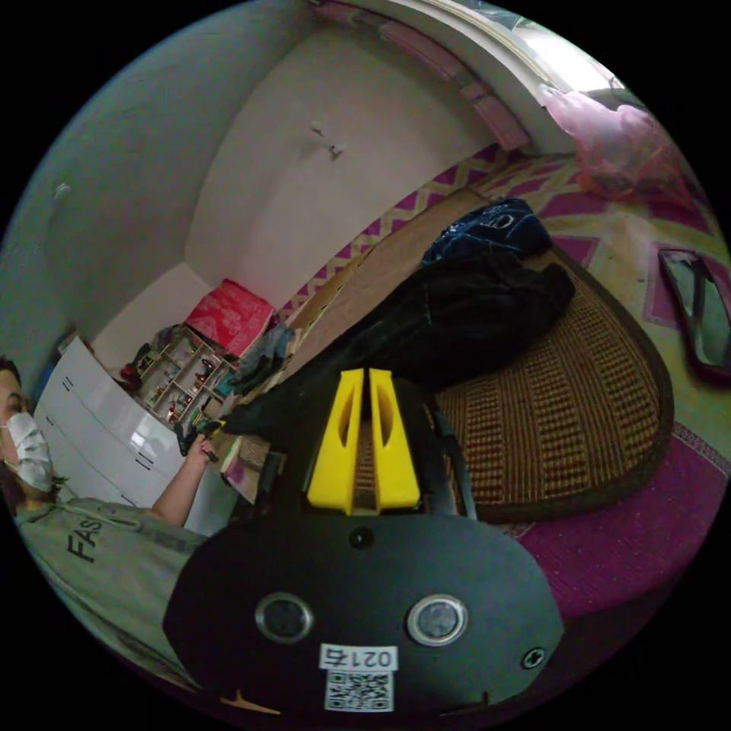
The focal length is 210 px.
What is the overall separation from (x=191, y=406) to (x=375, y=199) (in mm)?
4629

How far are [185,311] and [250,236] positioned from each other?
2.126 meters

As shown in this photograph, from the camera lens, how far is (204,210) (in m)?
2.456

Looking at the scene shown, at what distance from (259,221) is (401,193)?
6.991ft

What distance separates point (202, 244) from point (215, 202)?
1041 mm

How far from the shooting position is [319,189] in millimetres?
2141

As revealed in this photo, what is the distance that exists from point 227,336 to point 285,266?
1.683m

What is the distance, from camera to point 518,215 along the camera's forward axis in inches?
17.90

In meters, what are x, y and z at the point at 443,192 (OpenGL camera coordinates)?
(0.925, 1.952, -1.787)

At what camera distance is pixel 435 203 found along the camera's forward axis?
1.913 m

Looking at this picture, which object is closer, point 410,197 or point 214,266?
point 410,197

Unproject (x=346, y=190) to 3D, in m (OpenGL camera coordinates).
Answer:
(-0.166, 2.186, -2.098)

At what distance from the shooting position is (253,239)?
114.38 inches

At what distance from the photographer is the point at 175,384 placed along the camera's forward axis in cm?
322.4

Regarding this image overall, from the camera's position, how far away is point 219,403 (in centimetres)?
374.2

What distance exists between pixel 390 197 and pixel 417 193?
331mm

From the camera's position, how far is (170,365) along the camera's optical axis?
3216 mm

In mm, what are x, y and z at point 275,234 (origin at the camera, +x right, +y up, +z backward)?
(-1296, 2079, -2780)

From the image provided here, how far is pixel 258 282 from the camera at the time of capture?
366.9 centimetres
